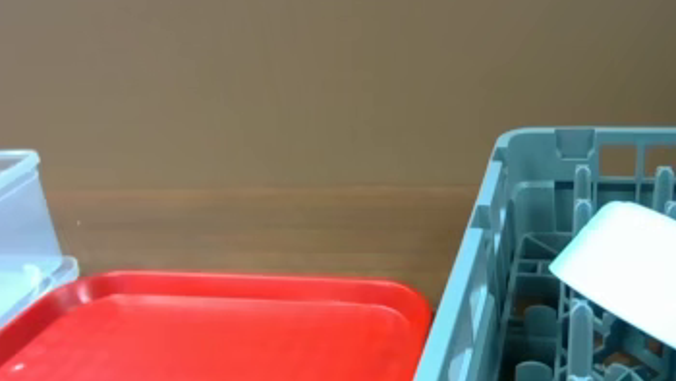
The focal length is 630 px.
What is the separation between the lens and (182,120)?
689 mm

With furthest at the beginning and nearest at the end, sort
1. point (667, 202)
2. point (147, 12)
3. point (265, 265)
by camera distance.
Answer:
1. point (147, 12)
2. point (265, 265)
3. point (667, 202)

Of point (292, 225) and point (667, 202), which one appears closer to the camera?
point (667, 202)

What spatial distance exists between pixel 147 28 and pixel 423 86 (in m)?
0.279

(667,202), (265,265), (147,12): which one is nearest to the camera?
(667,202)

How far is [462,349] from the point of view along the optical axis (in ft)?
0.868

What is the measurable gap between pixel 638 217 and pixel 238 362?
0.266 metres

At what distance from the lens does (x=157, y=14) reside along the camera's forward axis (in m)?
0.648

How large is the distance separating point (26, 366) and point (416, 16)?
0.411 metres

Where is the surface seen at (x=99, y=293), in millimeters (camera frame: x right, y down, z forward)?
(-181, 80, 521)

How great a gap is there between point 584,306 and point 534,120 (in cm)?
35.1

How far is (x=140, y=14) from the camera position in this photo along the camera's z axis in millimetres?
654

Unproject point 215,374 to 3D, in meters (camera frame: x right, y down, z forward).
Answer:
(-0.075, 0.116, 0.412)

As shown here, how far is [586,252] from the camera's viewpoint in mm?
288

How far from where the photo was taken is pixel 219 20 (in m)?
0.632

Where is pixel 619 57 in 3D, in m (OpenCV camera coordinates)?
(0.253, -0.121, 0.534)

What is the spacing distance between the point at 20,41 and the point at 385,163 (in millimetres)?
395

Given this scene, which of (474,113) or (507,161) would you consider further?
(474,113)

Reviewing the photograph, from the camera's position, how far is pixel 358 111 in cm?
62.8

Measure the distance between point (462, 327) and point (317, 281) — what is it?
214mm

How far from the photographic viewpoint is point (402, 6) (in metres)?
0.574

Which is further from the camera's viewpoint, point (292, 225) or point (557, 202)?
point (292, 225)

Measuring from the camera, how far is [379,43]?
0.595 meters
